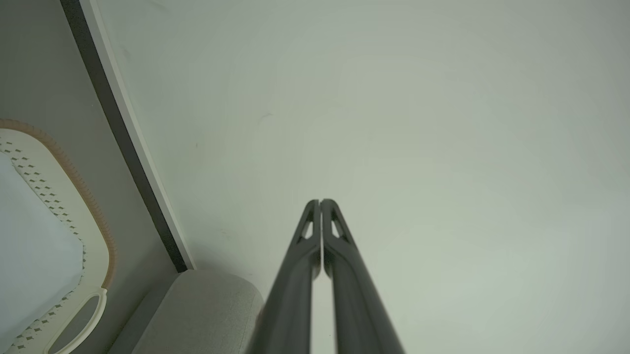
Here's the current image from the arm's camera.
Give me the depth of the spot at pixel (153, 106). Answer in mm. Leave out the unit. 531
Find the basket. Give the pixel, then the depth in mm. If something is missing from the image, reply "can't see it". (59, 206), 354 mm
